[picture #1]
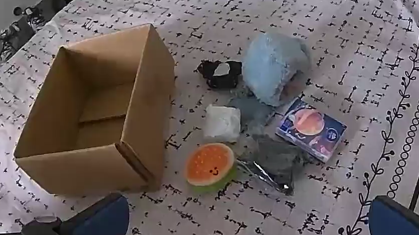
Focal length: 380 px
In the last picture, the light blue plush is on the right.
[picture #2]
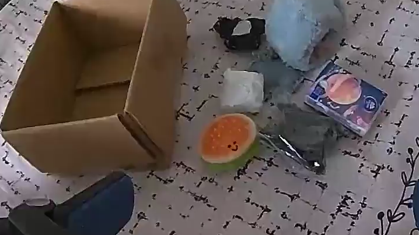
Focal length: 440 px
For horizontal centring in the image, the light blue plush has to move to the left.
